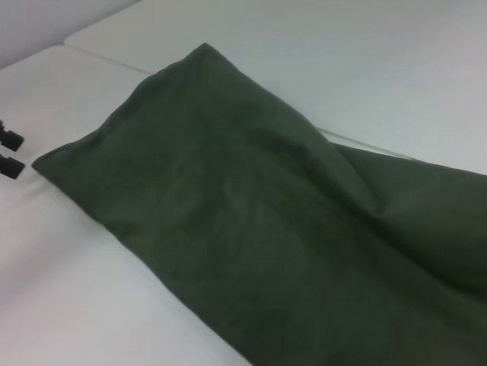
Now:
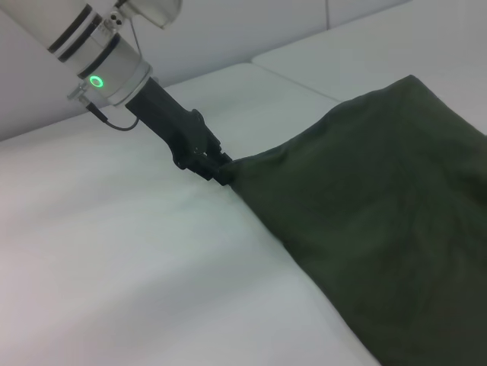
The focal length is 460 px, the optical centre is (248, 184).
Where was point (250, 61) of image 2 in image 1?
[62, 42]
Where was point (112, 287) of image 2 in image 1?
out of view
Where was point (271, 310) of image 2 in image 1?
[95, 292]
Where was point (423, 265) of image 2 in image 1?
[229, 217]
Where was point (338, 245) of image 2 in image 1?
[156, 215]
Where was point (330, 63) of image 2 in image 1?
[143, 36]
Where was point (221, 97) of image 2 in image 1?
[33, 86]
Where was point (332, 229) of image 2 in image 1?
[151, 202]
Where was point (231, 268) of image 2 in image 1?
[53, 261]
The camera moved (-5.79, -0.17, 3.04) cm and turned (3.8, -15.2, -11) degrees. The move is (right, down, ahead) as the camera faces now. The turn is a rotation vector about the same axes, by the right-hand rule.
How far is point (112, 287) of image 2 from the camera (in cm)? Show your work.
In image 1: out of view, so can't triangulate
Estimated depth ≈ 42.3 cm
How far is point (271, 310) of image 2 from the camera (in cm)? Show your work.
In image 1: (95, 292)
Lens distortion: small
With the camera's turn undone = (95, 292) rotated by (-3.8, 15.2, 11) degrees = (201, 299)
Disparity in x = 201 - 271 = -70 px
Pixels from centre = 201 - 248 = -47 px
Depth = (focal length * move right - pixels from centre * move ahead) / disparity = (460 * (-5.79) - (-47) * 3.04) / (-70) = (-2663.4 - (-142.88)) / (-70) = -2520.52 / (-70) = 36.0 cm
